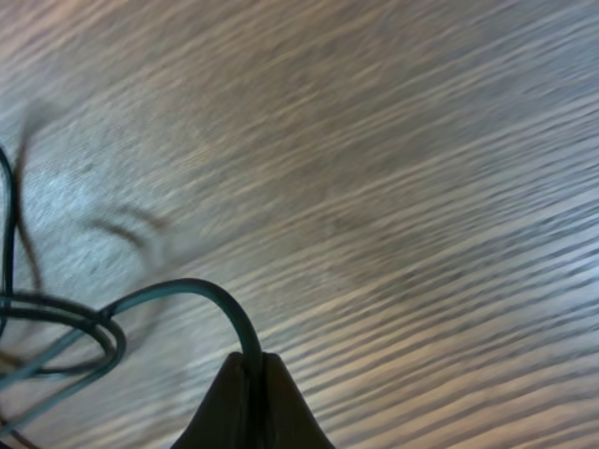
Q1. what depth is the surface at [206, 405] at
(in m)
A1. It's about 0.066m away.

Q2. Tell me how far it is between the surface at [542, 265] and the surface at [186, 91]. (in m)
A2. 0.128m or so.

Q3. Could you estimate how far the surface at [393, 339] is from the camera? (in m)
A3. Looks like 0.147m.

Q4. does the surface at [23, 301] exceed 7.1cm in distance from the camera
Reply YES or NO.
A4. YES.

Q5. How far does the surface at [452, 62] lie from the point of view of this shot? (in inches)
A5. Approximately 4.9in.

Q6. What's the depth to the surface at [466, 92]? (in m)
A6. About 0.127m.

